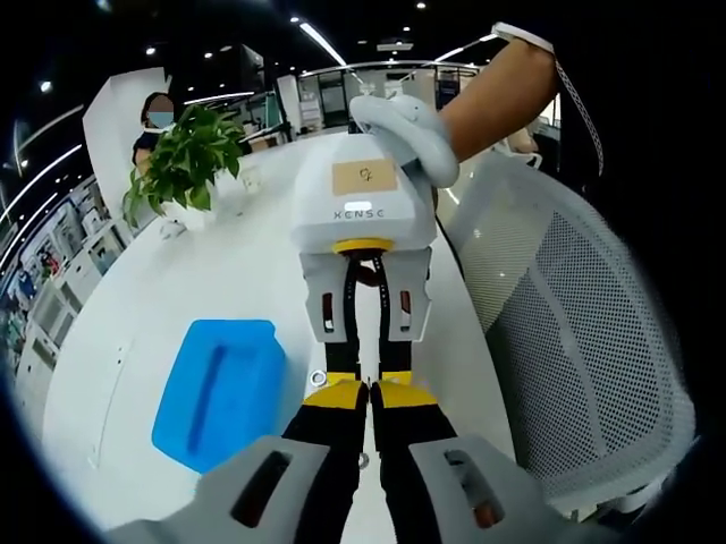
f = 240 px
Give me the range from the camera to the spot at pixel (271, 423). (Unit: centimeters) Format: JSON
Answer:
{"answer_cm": 18.5}
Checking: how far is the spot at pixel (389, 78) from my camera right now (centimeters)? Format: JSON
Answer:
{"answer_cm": 456.5}
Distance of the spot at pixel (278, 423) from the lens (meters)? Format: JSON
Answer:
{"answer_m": 0.189}
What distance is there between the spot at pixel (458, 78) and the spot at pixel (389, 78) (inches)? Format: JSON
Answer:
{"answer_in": 68.2}
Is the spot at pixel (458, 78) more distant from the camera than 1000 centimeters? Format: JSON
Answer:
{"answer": false}
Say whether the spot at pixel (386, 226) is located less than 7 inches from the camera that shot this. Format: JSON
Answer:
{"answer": true}
